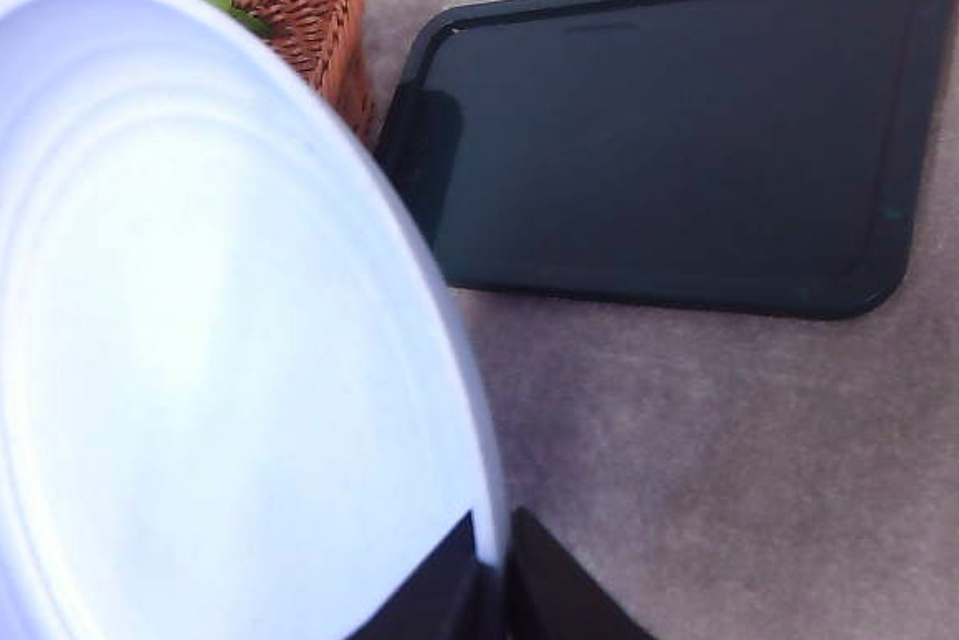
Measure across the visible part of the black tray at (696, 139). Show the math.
True span ≈ 26.2 cm
Edge pixels: (382, 137), (926, 137)
Apparent span = 926 − 382 = 544 px
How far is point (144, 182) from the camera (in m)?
0.161
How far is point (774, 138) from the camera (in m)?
0.301
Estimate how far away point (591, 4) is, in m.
0.371
